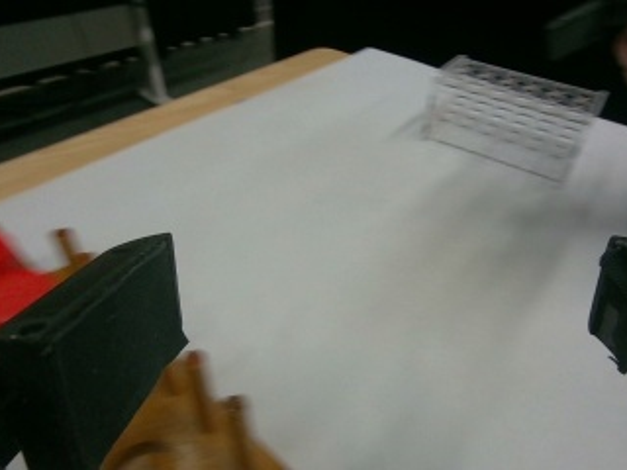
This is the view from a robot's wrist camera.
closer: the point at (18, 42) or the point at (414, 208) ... the point at (414, 208)
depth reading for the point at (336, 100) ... 54 centimetres
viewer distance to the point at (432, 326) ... 28 centimetres
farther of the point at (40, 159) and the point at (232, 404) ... the point at (40, 159)
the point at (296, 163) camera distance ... 43 centimetres
